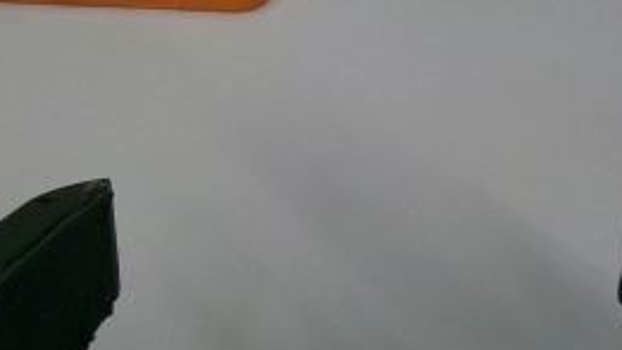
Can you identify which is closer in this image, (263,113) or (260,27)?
(263,113)

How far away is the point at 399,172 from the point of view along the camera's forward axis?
0.176 m

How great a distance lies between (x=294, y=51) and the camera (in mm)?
219

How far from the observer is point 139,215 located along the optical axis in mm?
172

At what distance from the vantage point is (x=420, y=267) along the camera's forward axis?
0.506 ft

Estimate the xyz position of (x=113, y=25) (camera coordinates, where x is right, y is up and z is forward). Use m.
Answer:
(-0.092, 0.070, 0.239)

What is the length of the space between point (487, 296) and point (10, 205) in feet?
0.517

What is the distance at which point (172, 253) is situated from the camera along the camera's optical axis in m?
0.163

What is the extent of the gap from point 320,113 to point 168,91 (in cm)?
6.3

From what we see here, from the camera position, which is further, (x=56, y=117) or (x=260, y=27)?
(x=260, y=27)

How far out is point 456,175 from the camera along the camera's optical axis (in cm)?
17.4

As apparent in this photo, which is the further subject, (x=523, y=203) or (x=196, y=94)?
(x=196, y=94)

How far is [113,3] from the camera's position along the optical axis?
0.799ft

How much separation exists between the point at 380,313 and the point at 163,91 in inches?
4.89

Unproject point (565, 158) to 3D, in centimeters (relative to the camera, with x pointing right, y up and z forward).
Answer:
(8.7, 0.6, 17.5)

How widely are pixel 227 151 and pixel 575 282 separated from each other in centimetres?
12.0

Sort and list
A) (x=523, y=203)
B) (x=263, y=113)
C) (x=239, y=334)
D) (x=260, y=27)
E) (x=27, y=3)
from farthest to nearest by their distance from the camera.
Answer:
(x=27, y=3)
(x=260, y=27)
(x=263, y=113)
(x=523, y=203)
(x=239, y=334)

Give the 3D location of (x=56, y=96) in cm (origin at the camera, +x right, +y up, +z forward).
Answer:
(-10.4, 3.2, 21.1)

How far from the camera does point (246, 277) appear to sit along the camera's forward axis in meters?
0.156

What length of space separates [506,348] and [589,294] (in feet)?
0.100

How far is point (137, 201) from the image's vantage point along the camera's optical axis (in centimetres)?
17.6

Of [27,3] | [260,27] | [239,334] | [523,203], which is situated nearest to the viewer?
[239,334]

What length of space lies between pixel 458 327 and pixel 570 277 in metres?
0.037
